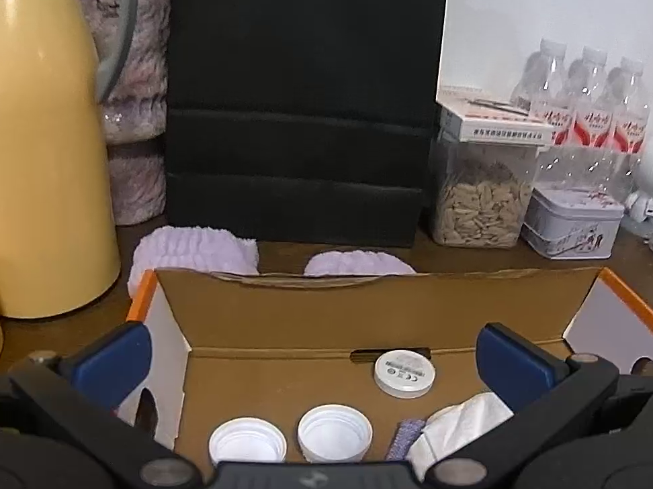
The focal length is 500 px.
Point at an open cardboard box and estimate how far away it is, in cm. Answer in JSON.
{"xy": [381, 308], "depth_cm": 32.3}
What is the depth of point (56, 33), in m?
0.294
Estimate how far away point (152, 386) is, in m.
0.245
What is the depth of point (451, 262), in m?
0.477
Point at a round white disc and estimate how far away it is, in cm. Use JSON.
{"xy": [403, 373], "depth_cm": 31.0}
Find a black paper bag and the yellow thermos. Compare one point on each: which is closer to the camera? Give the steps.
Black paper bag: at (308, 72), depth ≈ 44.0 cm
Yellow thermos: at (25, 140), depth ≈ 29.4 cm
Compare the depths: 29.4 < 44.0
Closer: yellow thermos
